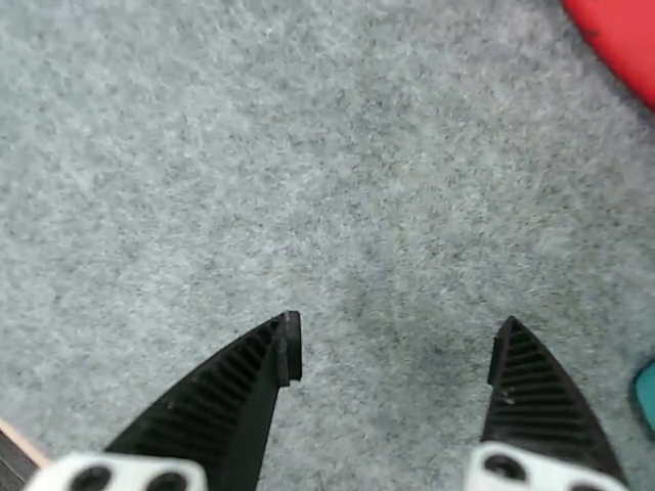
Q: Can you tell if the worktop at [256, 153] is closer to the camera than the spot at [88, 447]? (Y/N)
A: Y
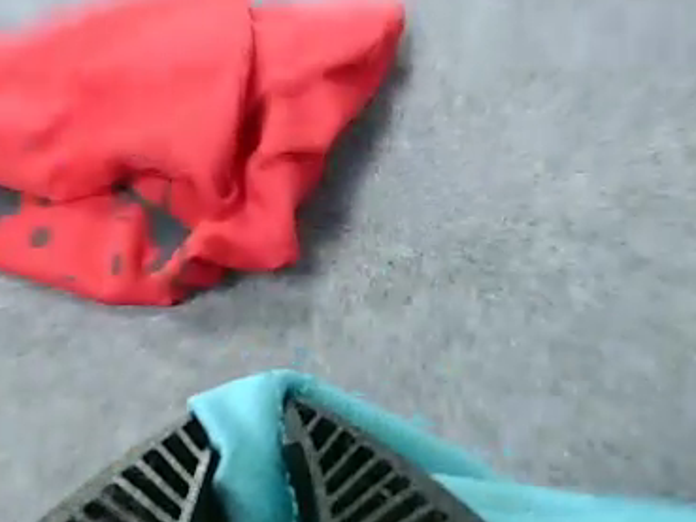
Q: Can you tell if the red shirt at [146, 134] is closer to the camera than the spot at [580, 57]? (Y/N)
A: Y
